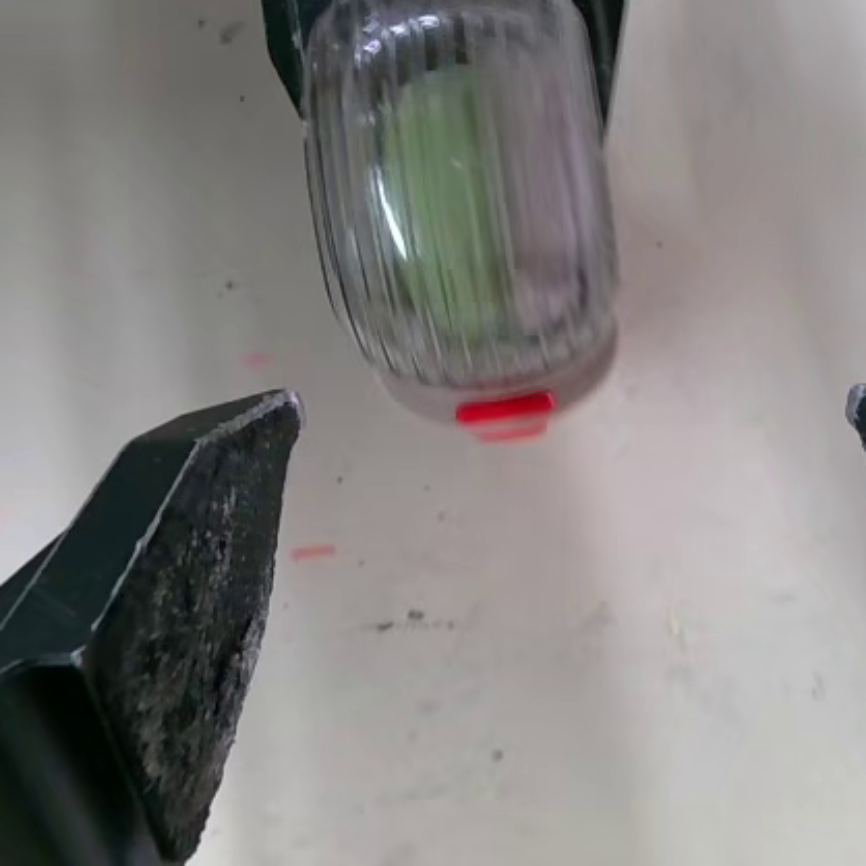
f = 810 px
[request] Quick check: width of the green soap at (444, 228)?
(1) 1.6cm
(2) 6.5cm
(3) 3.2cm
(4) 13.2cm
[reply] 1
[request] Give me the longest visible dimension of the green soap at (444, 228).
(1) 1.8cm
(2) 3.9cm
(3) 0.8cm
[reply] 2
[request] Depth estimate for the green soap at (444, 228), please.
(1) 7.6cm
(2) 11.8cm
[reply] 2
